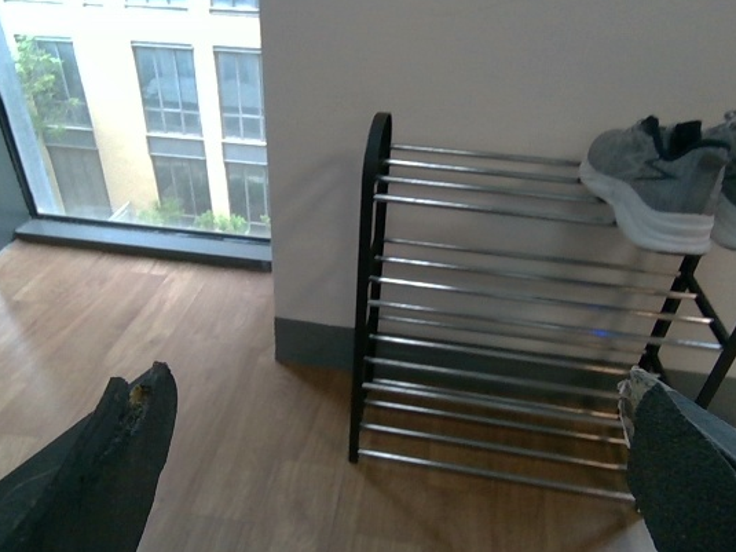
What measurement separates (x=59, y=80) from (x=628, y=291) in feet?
4.441

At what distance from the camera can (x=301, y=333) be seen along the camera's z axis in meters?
1.040

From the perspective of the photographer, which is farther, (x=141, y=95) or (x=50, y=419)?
(x=141, y=95)

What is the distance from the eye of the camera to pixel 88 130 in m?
1.386

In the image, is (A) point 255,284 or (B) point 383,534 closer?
(B) point 383,534

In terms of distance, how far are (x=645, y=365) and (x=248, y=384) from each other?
2.266ft

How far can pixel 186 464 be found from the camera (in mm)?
885

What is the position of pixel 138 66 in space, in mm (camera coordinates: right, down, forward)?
(-541, -493, 1257)

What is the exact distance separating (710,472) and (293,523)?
0.819m

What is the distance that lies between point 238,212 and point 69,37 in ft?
1.864

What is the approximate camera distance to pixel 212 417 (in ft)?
3.173

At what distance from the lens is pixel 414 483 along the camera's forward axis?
2.849 ft

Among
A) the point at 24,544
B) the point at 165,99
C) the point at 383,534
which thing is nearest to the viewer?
the point at 24,544

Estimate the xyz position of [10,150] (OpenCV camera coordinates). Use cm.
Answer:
(-95.4, -33.4, 140.8)

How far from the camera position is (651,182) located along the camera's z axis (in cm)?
54.0

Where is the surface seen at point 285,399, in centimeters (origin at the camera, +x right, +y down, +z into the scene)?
(-15.2, 22.7, 100.3)

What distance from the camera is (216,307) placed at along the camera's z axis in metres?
1.235

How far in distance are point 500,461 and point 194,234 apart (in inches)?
38.82

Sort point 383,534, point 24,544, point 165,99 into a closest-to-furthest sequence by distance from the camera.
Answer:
1. point 24,544
2. point 383,534
3. point 165,99

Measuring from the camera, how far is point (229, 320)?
1.198 metres

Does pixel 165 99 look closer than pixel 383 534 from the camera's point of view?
No

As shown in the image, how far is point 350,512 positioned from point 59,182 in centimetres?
123.3

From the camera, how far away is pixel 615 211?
23.06 inches
